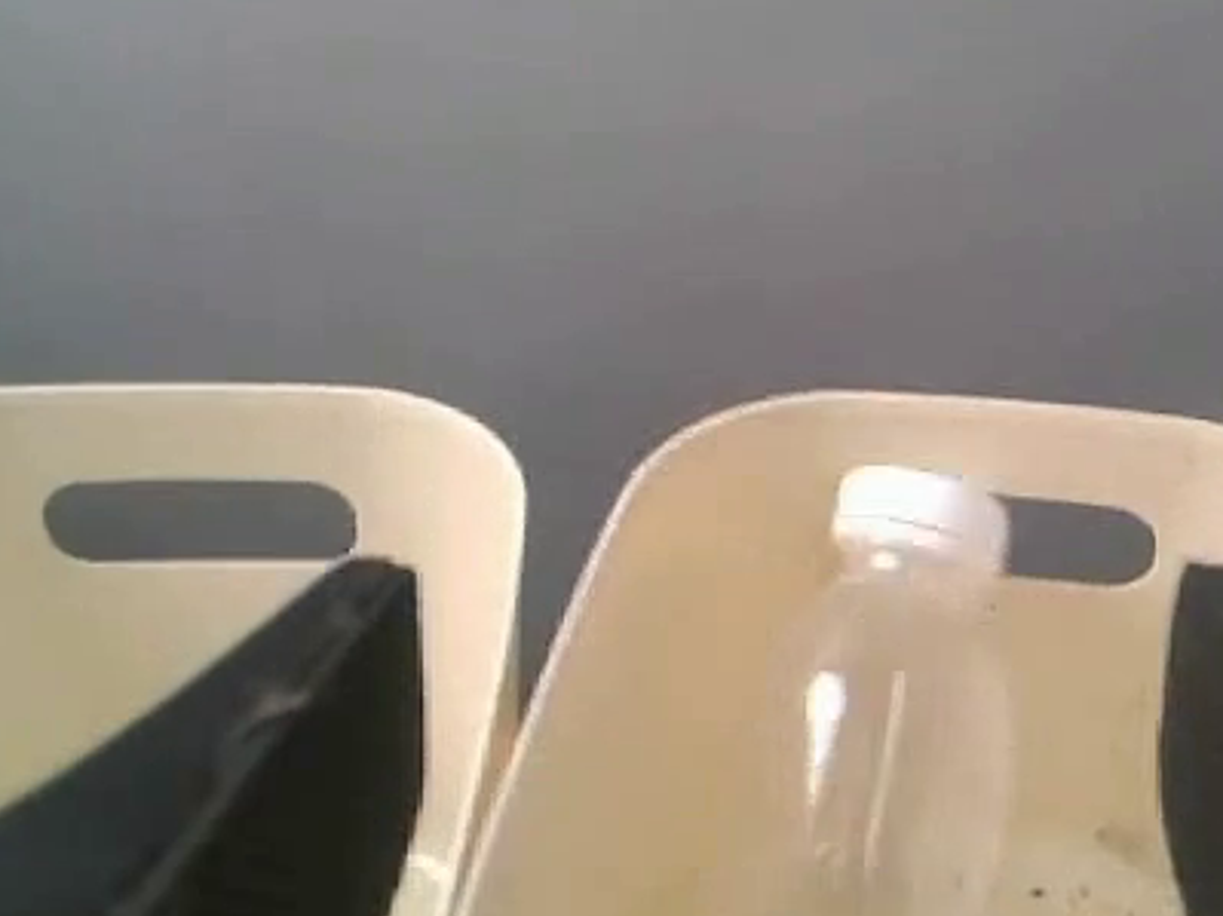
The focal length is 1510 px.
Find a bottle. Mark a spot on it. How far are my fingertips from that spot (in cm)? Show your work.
Where the fingertips would meet: at (804, 665), depth ≈ 12.0 cm
Bottle: at (893, 739), depth ≈ 41.0 cm
Ahead = object depth − fingertip depth = 41.0 − 12.0 = 29.0 cm
Right of the fingertips ≈ 2.3 cm
Down from the fingertips ≈ 9.7 cm
Total distance = √(ahead² + right² + down²) = √(29.0² + 2.3² + 9.7²) = 30.7 cm
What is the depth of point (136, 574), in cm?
38.5
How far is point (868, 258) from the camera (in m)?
0.675
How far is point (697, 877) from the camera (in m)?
0.394
